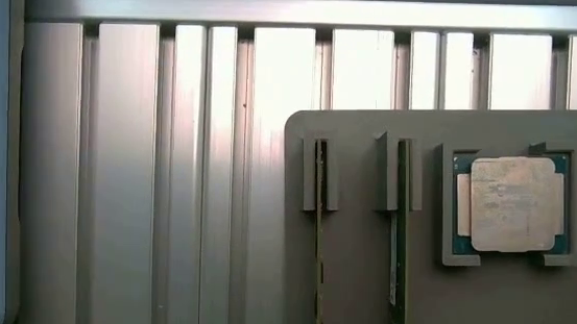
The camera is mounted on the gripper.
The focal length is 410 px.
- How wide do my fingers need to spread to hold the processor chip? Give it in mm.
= 42
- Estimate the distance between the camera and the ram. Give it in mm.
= 181
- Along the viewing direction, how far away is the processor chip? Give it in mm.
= 186
